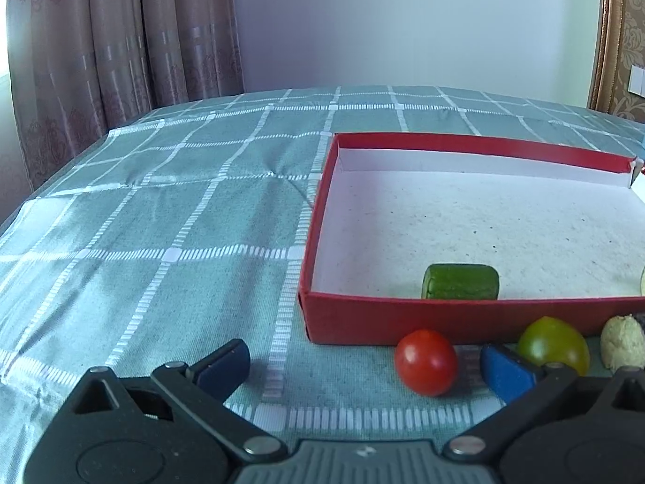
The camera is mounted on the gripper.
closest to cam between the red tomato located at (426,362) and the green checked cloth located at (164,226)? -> red tomato
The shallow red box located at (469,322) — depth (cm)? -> 14.0
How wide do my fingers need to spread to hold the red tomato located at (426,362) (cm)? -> 2.5
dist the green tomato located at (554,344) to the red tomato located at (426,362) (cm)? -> 5.3
